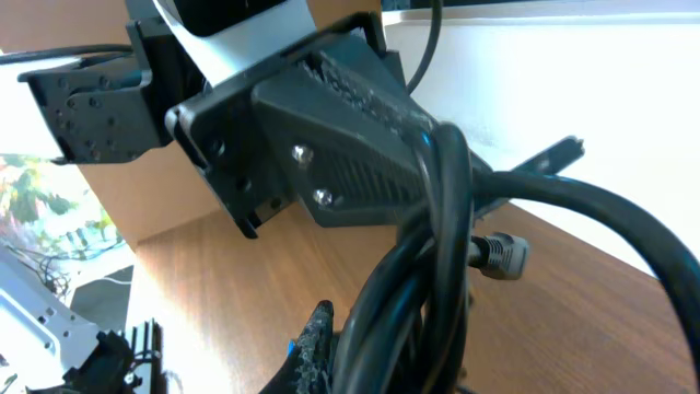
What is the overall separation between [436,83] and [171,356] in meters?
0.80

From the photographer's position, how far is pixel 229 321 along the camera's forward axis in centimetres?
62.8

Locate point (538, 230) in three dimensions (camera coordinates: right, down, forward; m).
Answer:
(0.373, 0.069, 0.689)

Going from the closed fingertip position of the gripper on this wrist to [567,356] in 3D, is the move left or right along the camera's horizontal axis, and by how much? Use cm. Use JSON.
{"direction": "right", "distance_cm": 29.2}

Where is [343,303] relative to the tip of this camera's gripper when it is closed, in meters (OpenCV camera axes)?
(-0.005, 0.153, 0.521)

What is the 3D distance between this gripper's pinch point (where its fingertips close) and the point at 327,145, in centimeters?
5.5

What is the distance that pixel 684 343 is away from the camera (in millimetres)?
455

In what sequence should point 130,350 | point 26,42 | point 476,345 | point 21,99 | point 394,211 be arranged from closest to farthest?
point 394,211 → point 21,99 → point 130,350 → point 476,345 → point 26,42

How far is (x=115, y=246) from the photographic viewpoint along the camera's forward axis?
2351 mm

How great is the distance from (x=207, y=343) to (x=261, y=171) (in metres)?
0.55

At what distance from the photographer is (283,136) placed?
0.410 feet

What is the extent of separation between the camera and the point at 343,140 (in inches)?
4.26

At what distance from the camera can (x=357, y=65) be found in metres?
0.13

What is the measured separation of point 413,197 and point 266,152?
0.219ft

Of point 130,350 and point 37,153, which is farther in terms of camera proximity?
point 130,350

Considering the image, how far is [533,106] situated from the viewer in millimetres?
641

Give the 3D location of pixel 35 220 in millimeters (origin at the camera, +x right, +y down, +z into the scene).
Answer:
(-1950, 159, 2198)

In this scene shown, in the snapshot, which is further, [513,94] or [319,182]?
[513,94]

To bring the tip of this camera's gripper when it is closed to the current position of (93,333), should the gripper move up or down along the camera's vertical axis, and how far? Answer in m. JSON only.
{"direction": "down", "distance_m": 0.125}

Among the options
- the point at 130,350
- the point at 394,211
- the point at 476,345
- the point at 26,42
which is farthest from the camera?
the point at 26,42

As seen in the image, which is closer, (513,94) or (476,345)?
(476,345)

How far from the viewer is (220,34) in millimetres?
131

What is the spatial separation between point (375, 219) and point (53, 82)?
0.20 metres

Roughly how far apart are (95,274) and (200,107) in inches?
109.24

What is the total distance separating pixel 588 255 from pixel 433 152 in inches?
26.20

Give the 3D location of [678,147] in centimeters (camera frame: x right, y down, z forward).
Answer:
(43.3, -6.3, 46.0)

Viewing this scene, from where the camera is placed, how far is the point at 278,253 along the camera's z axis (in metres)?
0.78
